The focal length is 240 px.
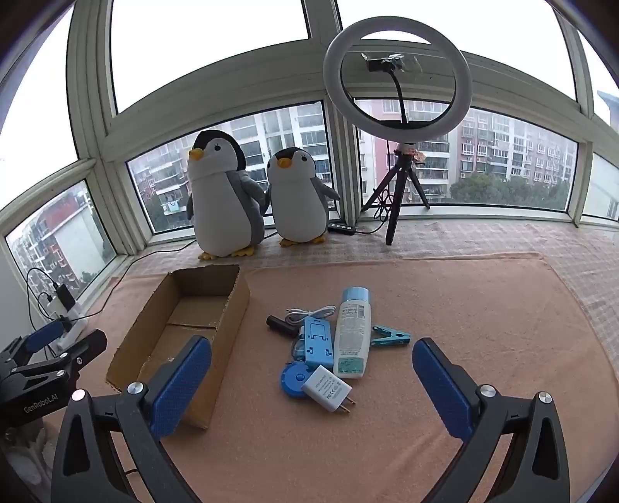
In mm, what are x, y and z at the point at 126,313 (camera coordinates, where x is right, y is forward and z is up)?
(-428, 427, -104)

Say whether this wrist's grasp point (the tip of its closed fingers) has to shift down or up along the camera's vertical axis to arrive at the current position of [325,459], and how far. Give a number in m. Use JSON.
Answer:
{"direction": "down", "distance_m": 0.165}

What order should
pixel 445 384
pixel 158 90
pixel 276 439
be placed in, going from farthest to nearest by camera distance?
pixel 158 90
pixel 276 439
pixel 445 384

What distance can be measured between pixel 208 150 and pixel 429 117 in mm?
499

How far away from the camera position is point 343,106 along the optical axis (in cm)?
36.0

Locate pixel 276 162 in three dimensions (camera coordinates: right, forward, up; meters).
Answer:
(-0.071, 0.452, 0.218)

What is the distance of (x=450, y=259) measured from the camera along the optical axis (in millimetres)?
424

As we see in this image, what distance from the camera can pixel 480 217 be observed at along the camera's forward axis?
54.8 centimetres

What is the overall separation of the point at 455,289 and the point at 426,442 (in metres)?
0.263

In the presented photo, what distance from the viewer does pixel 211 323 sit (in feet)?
1.216

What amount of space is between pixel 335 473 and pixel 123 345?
0.344 meters

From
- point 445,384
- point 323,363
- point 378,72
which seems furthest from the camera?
point 378,72

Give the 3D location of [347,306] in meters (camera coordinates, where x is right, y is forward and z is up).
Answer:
(0.053, 0.336, -0.054)

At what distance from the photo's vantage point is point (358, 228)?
569mm

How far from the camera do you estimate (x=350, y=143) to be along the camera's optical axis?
0.474m

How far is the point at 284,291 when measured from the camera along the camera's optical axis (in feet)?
1.382

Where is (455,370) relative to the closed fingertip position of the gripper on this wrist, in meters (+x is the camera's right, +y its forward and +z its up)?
(0.055, -0.056, -0.003)

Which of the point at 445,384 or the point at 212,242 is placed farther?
the point at 212,242

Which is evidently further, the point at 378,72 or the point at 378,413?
the point at 378,72

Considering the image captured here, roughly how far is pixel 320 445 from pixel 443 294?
0.299 metres

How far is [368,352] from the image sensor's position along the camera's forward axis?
30.0 cm

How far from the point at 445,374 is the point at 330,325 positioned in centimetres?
27.5

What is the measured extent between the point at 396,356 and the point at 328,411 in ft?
0.377

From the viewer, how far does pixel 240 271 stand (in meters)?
0.372

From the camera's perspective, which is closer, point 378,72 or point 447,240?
point 378,72

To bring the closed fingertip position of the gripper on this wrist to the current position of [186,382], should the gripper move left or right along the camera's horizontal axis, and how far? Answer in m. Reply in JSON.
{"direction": "left", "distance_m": 0.052}

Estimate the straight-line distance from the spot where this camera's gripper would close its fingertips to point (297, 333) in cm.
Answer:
21.5
